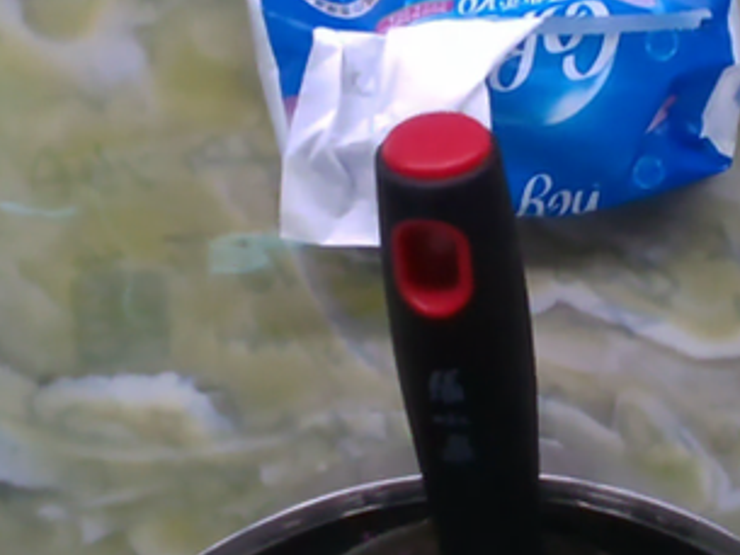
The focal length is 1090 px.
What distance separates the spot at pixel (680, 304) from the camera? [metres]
0.366 m
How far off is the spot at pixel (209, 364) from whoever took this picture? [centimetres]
37.9 cm
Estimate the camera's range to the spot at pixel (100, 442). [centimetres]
38.2 cm
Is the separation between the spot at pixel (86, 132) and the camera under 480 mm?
yes
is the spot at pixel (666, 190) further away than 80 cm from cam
no
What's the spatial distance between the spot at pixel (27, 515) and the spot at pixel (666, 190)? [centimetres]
23.8 cm
